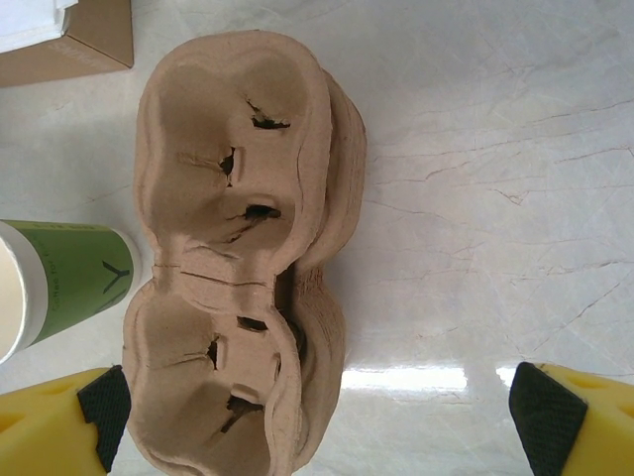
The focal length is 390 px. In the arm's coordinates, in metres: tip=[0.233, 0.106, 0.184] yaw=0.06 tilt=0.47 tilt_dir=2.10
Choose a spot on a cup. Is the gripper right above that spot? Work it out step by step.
Cup: pixel (64, 272)
Going straight down, the gripper lands at: (375, 280)
Gap right in the image: about -0.168 m
Gap up in the image: about 0.013 m
Image right, in the arm's axes = (cos(yaw), sin(yaw)) = (cos(0.06), sin(0.06)) = (0.998, 0.060)
Image up, in the arm's axes = (-sin(yaw), cos(yaw)) = (-0.060, 0.998)
Move = gap right * image right + gap up * image up = -0.168 * (0.998, 0.060) + 0.013 * (-0.060, 0.998) = (-0.168, 0.003) m
New position = tip + move = (0.233, 0.106) + (-0.168, 0.003) = (0.065, 0.109) m
Distance to move = sqrt((-0.168)^2 + 0.003^2) = 0.168 m
Lined up (within 0.02 m)? 0.168 >= 0.02, so no
